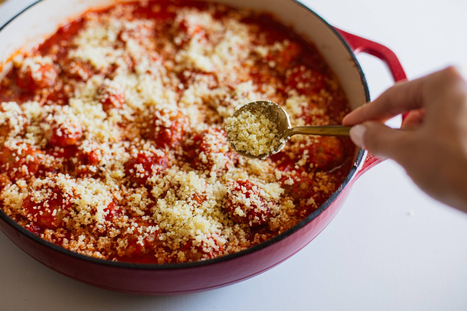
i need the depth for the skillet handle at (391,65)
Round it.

Approximately 42 centimetres.

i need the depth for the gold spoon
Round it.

Approximately 39 centimetres.

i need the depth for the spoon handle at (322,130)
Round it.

Approximately 35 centimetres.

